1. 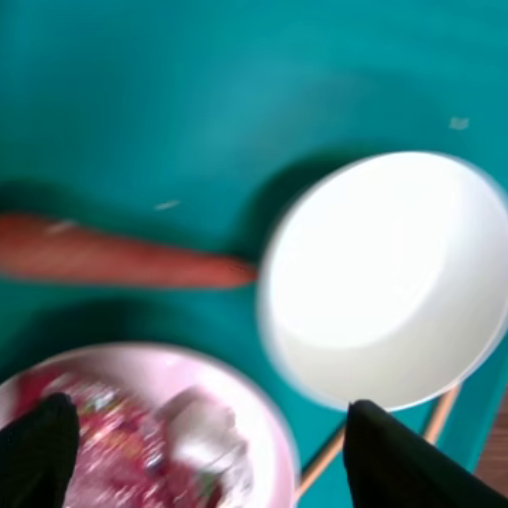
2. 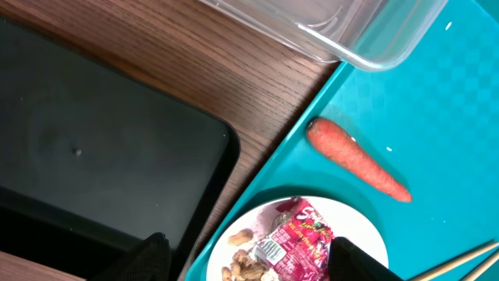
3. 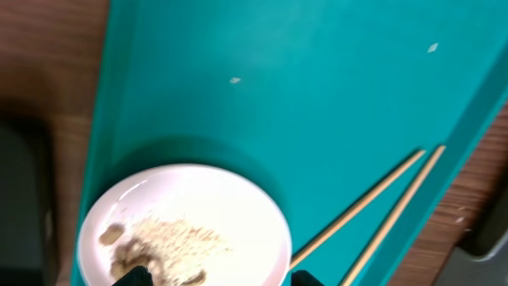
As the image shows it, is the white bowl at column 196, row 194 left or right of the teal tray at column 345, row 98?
left
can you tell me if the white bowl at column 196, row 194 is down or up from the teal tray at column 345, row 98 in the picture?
down
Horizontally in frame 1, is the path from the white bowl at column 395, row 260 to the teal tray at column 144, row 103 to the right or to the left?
left
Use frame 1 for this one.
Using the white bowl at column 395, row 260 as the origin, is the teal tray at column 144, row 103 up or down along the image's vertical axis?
up
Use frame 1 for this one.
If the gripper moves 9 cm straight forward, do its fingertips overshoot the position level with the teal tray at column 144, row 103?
no
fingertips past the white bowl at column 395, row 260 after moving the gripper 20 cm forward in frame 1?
yes
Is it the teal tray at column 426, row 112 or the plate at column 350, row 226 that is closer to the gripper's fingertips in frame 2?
plate
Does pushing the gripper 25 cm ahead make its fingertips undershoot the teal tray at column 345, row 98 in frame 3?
no
